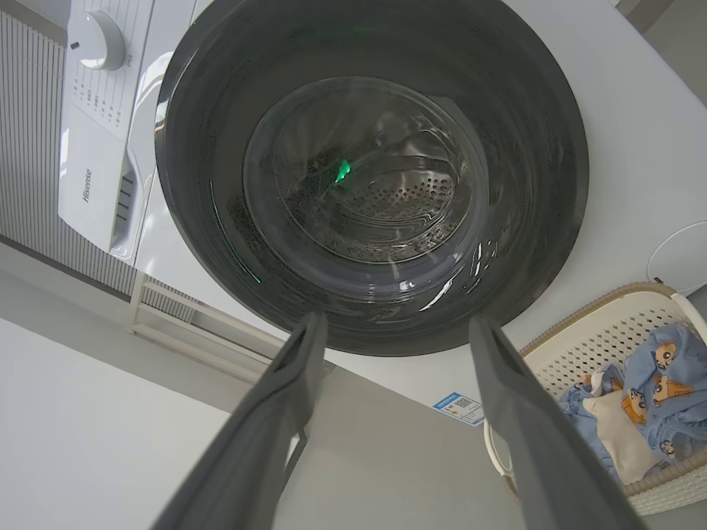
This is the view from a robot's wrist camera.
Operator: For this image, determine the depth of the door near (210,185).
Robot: Roughly 44.7 centimetres from the viewpoint.
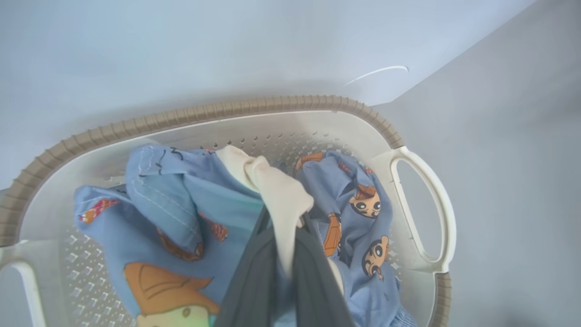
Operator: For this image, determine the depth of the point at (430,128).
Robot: Roughly 42.1 centimetres from the viewpoint.
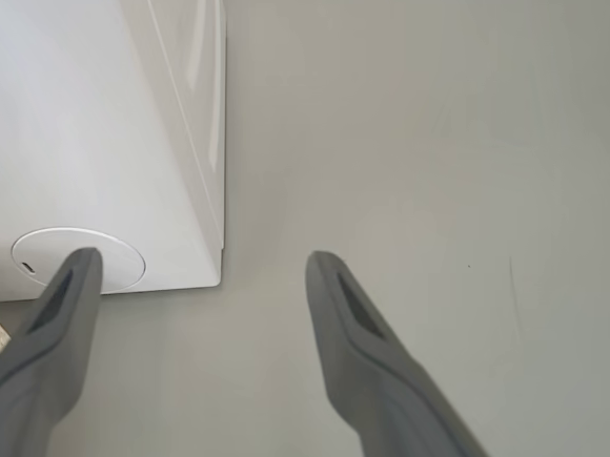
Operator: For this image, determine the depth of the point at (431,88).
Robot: Roughly 57.8 centimetres from the viewpoint.
